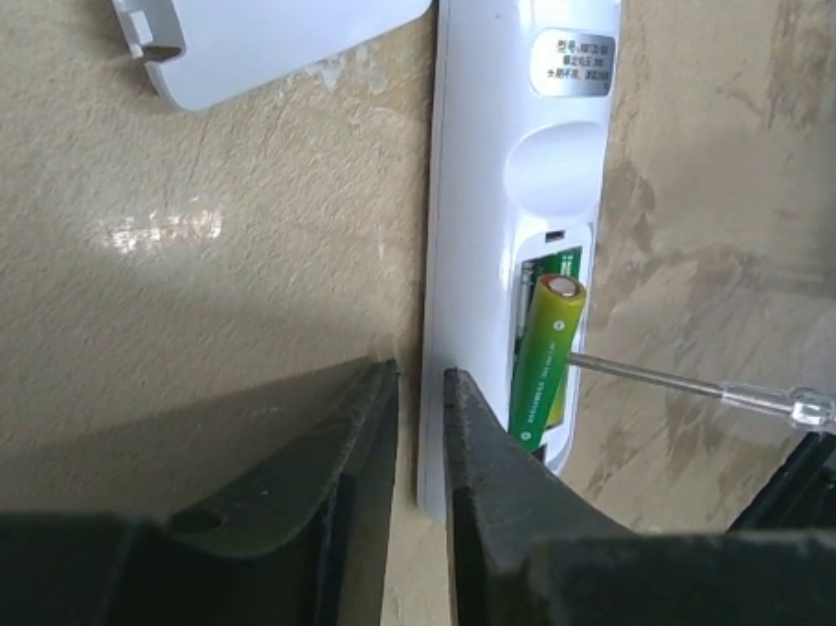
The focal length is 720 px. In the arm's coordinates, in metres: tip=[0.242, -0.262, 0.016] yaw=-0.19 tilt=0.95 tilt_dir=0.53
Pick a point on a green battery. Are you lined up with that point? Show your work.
Green battery: pixel (559, 296)
Spot straight below the gripper: (390, 372)
Error right in the picture ~ 0.019 m
Error up in the picture ~ 0.019 m
Picture right, in the arm's axes = (cos(yaw), sin(yaw)) = (cos(-0.19), sin(-0.19)) = (0.982, -0.189)
Picture up, in the arm's axes = (-sin(yaw), cos(yaw)) = (0.189, 0.982)
Move = error right * picture right + error up * picture up = 0.019 * (0.982, -0.189) + 0.019 * (0.189, 0.982) = (0.022, 0.015) m
Target = tip + move = (0.242, -0.262) + (0.022, 0.015) = (0.264, -0.247) m
Length of the move = sqrt(0.022**2 + 0.015**2) = 0.027 m
Lined up (within 0.02 m)? 0.027 >= 0.02, so no
